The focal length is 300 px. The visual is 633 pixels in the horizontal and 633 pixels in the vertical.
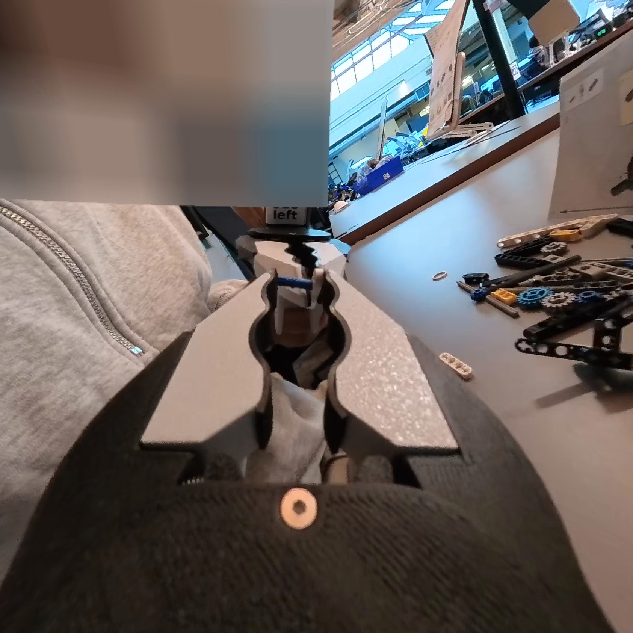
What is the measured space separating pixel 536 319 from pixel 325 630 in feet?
0.762

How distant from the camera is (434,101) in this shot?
1.264 metres

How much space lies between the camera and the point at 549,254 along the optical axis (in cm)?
27.0

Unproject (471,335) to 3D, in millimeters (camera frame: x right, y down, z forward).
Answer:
(116, 13, 237)

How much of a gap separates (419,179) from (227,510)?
1.198 meters

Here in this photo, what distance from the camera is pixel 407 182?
119.2 centimetres

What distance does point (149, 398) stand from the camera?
0.072 m

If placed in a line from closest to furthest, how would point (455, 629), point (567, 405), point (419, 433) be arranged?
point (455, 629) < point (419, 433) < point (567, 405)

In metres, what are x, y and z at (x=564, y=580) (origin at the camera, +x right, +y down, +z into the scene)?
(0.037, 0.039, 0.050)

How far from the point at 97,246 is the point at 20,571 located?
0.196m

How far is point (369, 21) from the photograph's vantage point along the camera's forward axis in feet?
15.389

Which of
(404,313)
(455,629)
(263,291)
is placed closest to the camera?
(455,629)

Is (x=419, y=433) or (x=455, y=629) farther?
(x=419, y=433)

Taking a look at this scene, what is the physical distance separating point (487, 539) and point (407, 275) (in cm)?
38.8

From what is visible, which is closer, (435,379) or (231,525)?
(231,525)

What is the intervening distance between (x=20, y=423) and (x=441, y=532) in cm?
14.9

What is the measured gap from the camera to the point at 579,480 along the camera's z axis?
0.420ft

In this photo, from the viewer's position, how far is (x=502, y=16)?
15.713 feet

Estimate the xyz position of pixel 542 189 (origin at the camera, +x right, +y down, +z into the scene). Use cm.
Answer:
(30.5, -17.5, 41.9)

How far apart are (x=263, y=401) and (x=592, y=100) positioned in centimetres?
37.7

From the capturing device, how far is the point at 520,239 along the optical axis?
31.9 cm

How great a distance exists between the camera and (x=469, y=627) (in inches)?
1.67
